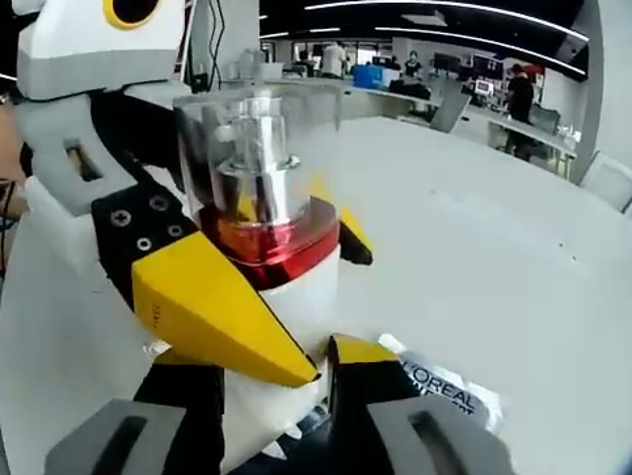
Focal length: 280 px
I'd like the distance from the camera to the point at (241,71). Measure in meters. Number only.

3.419

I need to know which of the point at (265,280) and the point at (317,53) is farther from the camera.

point at (317,53)

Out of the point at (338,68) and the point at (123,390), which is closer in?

point at (123,390)

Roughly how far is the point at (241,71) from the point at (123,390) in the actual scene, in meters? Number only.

4.249

